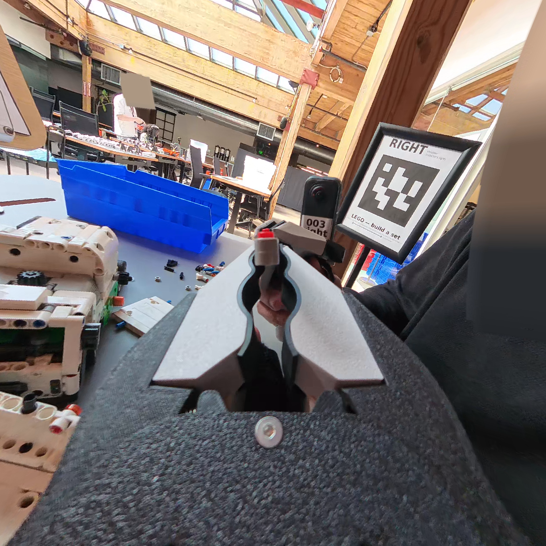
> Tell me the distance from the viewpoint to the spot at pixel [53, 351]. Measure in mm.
148 millimeters.
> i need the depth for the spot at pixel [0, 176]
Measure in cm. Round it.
That's 53 centimeters.
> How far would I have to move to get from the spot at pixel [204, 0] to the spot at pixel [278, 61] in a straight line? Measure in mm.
About 1453 millimeters apart.
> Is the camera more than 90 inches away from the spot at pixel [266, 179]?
Yes.
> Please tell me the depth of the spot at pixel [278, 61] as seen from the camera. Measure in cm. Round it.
Roughly 430 centimeters from the viewpoint.
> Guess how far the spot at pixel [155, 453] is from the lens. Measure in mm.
Approximately 46 millimeters.
